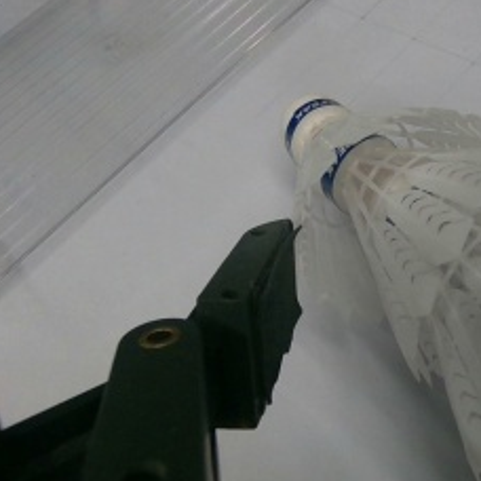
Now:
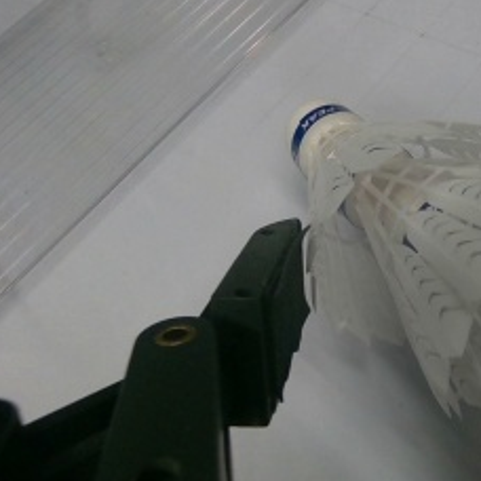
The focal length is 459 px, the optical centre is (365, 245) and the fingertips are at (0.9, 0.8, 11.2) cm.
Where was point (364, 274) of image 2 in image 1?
[347, 253]
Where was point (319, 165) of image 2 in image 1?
[310, 154]
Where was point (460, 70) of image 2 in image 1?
[448, 73]
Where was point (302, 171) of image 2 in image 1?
[294, 160]
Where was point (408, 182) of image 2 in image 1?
[390, 167]
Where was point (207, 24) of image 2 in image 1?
[212, 22]
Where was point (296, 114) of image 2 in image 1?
[290, 107]
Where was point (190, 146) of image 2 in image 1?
[191, 136]
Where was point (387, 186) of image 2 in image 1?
[371, 171]
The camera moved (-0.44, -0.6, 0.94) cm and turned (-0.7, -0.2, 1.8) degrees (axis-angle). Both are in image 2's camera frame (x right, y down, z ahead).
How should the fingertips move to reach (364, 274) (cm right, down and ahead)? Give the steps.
In image 1: (347, 253)
Lens distortion: small
Without the rotation = (347, 253) rotated by (0.7, 0.2, -1.8) degrees = (349, 248)
Disparity in y = 248 - 274 = -26 px
Pixels from centre = 248 - 245 = 3 px
Depth = (focal length · move down - pixels from centre · move ahead) / disparity = (459 · (-0.6) - 3 · 0.94) / (-26) = (-275.4 - 2.82) / (-26) = -278.22 / (-26) = 10.7 cm
Right of the camera = (x - centre x) · depth / focal length = (364 - 365) · 10.7 / 459 = 0.0 cm
Down from the camera = (y - centre y) · depth / focal length = (274 - 245) · 10.7 / 459 = 0.7 cm
From the fingertips = (right, down, depth) - fingertips = (0.0, 0.7, 10.7) - (0.9, 0.8, 11.2) = (-0.9, -0.1, -0.5) cm
Between the fingers? yes
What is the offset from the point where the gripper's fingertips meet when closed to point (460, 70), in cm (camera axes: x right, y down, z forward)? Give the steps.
In image 1: (448, 73)
Lens distortion: small
Without the rotation = (448, 73) rotated by (0.7, 0.2, -1.8) degrees = (444, 64)
Disparity in x = 444 - 460 = -16 px
Pixels from centre = 444 - 365 = 79 px
Depth = (focal length · move right - pixels from centre · move ahead) / disparity = (459 · (-0.44) - 79 · 0.94) / (-16) = (-201.96 - 74.26) / (-16) = -276.22 / (-16) = 17.3 cm
Right of the camera = (x - centre x) · depth / focal length = (460 - 365) · 17.3 / 459 = 3.6 cm
Down from the camera = (y - centre y) · depth / focal length = (70 - 245) · 17.3 / 459 = -6.6 cm
From the fingertips = (right, down, depth) - fingertips = (3.6, -6.6, 17.3) - (0.9, 0.8, 11.2) = (2.7, -7.4, 6.1) cm
Between the fingers? no
